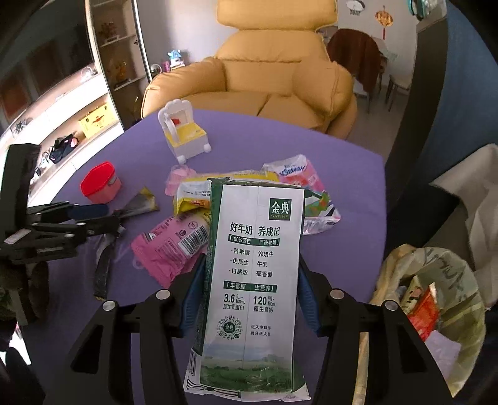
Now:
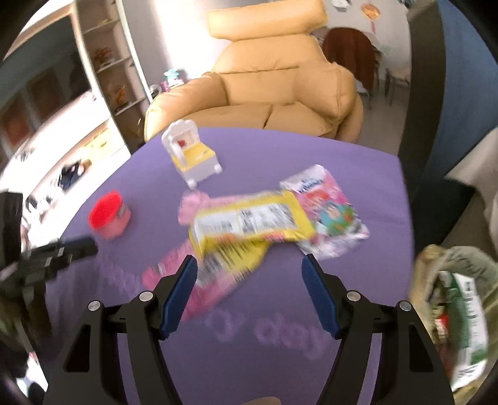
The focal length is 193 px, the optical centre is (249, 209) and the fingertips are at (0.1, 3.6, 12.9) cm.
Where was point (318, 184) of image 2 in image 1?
[299, 170]
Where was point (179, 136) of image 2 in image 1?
[174, 114]
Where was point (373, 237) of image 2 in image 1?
[344, 223]
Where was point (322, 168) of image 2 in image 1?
[304, 157]
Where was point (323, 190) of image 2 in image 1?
[302, 175]
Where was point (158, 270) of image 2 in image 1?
[149, 238]
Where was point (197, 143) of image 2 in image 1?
[191, 123]
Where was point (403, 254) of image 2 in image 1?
[374, 244]
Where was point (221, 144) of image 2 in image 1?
[214, 126]
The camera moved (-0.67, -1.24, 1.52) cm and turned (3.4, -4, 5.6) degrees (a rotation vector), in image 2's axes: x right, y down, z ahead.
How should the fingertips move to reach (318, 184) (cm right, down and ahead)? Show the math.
Same point in image 1: (299, 170)
Lens distortion: small
With the camera's turn undone = (299, 170) rotated by (-3.4, 4, -5.6) degrees = (309, 176)
Disparity in x = 309 − 318 = -9 px, too small to triangulate
Depth ≈ 20.2 cm
Right of the camera ≈ 7.7 cm
Down from the camera ≈ -2.8 cm
From the fingertips = (right, down, depth) − fingertips = (7.7, -2.8, 20.2) − (0.1, 3.6, 12.9) = (7.6, -6.4, 7.3) cm
Between the fingers? no
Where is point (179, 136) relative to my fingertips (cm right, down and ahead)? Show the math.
Same point in image 1: (174, 114)
Lens distortion: too large to triangulate
Depth ≈ 26.0 cm
Right of the camera ≈ -10.4 cm
Down from the camera ≈ -10.9 cm
From the fingertips = (right, down, depth) − fingertips = (-10.4, -10.9, 26.0) − (0.1, 3.6, 12.9) = (-10.5, -14.5, 13.1) cm
Between the fingers? no
